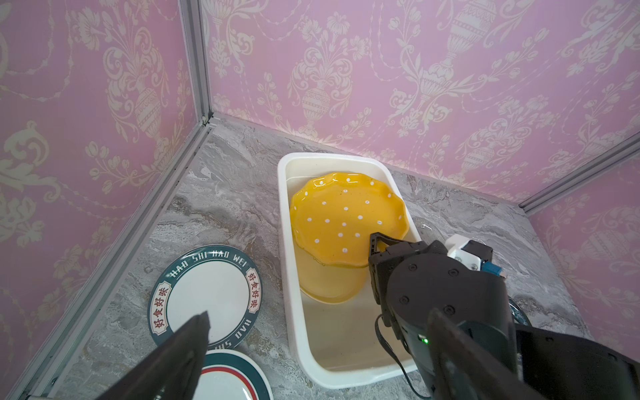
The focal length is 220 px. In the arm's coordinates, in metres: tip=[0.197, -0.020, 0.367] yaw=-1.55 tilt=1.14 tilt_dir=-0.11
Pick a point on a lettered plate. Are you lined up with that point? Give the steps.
Lettered plate: at (210, 281)
Where the gripper would land if lowered straight down: (255, 367)
Gap right in the picture ~ -0.099 m
Gap up in the picture ~ 0.124 m
Picture right, in the arm's axes = (cos(yaw), sin(yaw)) = (cos(-1.55), sin(-1.55)) = (0.021, -1.000)
Picture up, in the arm's axes = (-sin(yaw), cos(yaw)) = (1.000, 0.021)
Move = gap right * picture right + gap up * picture up = -0.099 * (0.021, -1.000) + 0.124 * (1.000, 0.021) = (0.122, 0.102) m
Target = tip + move = (0.197, -0.020) + (0.122, 0.102) = (0.319, 0.082) m
Distance to move = sqrt(0.122**2 + 0.102**2) = 0.159 m
Lined up (within 0.02 m)? 0.159 >= 0.02, so no
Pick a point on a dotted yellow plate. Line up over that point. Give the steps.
Dotted yellow plate: at (345, 206)
Where the gripper would land if lowered straight down: (255, 367)
Gap right in the picture ~ 0.114 m
Gap up in the picture ~ 0.213 m
Picture right, in the arm's axes = (cos(yaw), sin(yaw)) = (cos(-1.55), sin(-1.55)) = (0.021, -1.000)
Picture up, in the arm's axes = (-sin(yaw), cos(yaw)) = (1.000, 0.021)
Move = gap right * picture right + gap up * picture up = 0.114 * (0.021, -1.000) + 0.213 * (1.000, 0.021) = (0.215, -0.110) m
Target = tip + move = (0.197, -0.020) + (0.215, -0.110) = (0.412, -0.130) m
Distance to move = sqrt(0.215**2 + (-0.110)**2) = 0.242 m
Lined up before the move (within 0.02 m)? 0.242 >= 0.02, so no
